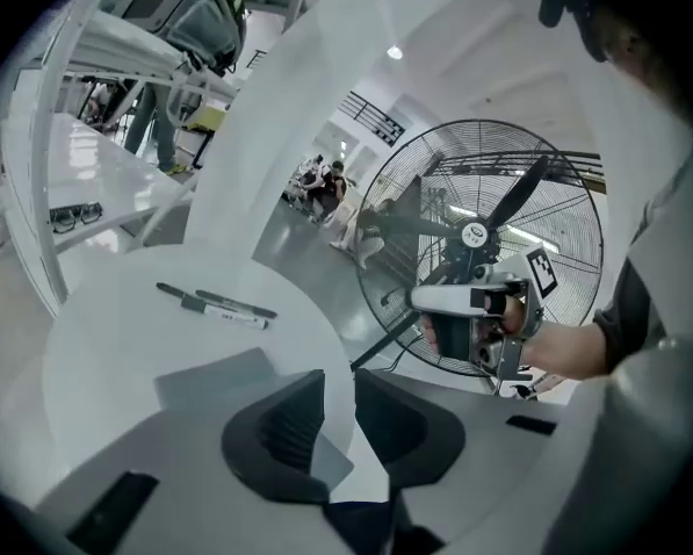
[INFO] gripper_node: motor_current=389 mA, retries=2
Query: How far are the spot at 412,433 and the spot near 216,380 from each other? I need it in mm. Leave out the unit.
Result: 239
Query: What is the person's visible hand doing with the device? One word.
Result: holding
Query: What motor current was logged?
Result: 389 mA
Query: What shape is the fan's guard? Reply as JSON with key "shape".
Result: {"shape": "round"}
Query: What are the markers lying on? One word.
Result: table
